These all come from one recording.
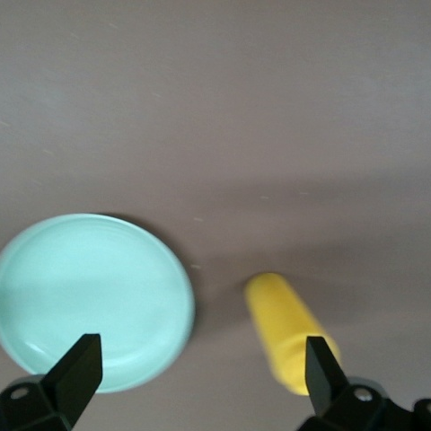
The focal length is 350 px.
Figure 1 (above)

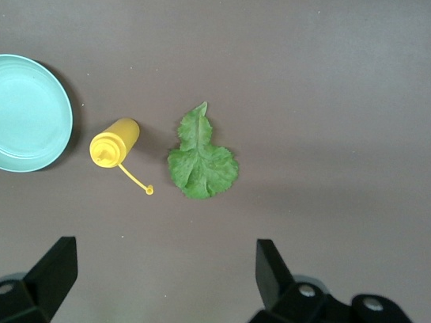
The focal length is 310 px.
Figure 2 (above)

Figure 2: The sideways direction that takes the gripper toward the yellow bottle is left.
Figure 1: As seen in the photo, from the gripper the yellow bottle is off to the right.
